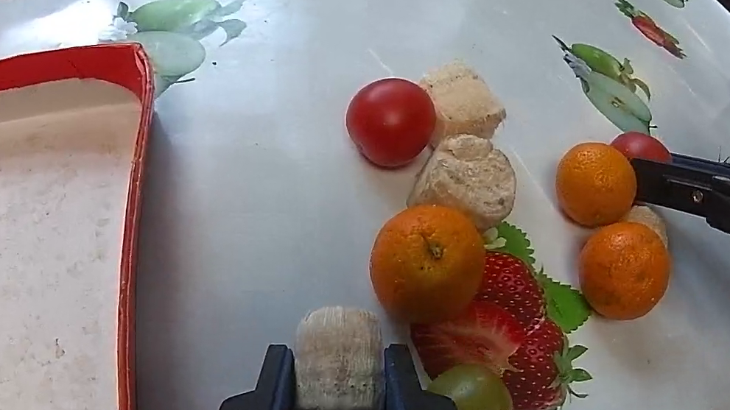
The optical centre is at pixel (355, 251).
Write the position of the green grape relative to the camera as x, y, z, in m, using the axes x right, y down, z forward. 0.035, 0.041, 0.109
